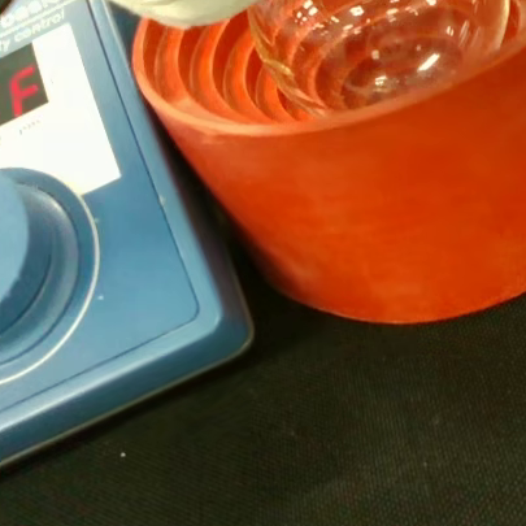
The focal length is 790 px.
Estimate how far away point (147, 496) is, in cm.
14.4
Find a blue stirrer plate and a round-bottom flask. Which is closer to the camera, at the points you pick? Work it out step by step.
Blue stirrer plate: at (35, 268), depth: about 13.0 cm
Round-bottom flask: at (379, 27), depth: about 15.2 cm
Compare the depths: 13.0 < 15.2
Closer: blue stirrer plate
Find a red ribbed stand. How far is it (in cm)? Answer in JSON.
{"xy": [439, 190], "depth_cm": 12.5}
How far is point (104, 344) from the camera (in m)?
0.133
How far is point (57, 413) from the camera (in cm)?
13.5
